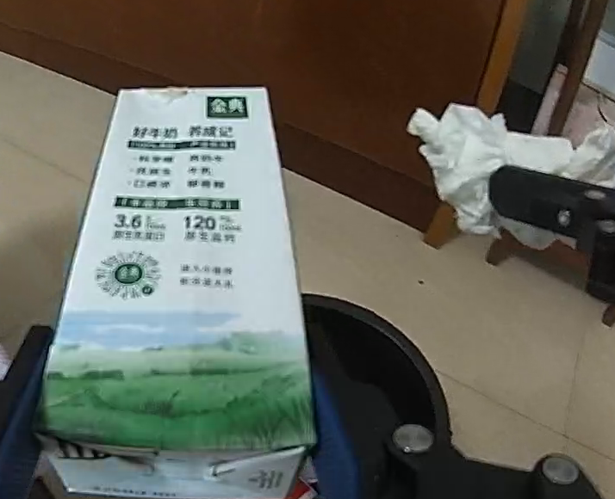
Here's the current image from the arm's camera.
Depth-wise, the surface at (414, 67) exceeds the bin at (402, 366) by 29.5 centimetres.
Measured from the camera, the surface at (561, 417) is 72.6 centimetres away.
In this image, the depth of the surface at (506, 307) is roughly 87.0 centimetres.
